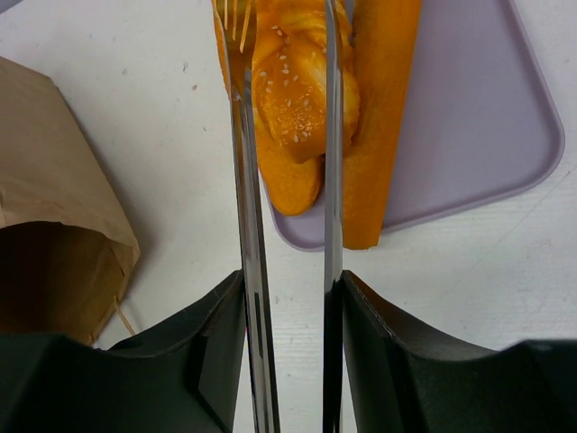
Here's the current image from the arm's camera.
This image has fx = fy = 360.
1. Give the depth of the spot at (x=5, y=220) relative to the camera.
243 mm.
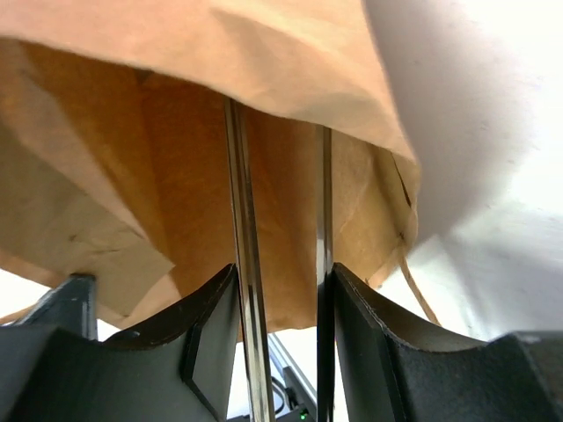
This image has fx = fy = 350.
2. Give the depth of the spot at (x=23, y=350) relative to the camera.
32 mm.
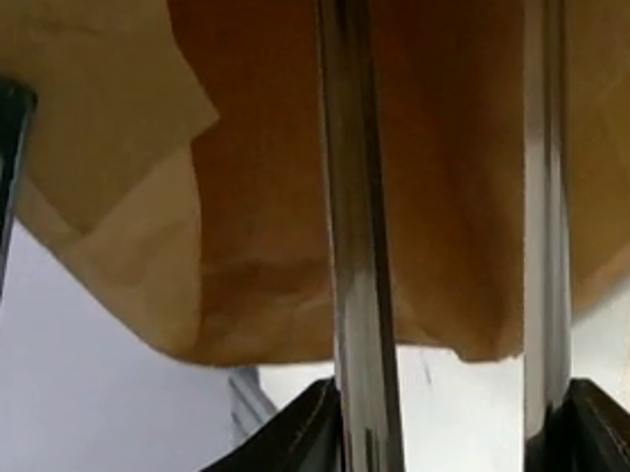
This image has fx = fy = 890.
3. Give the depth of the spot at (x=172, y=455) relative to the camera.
716 mm.
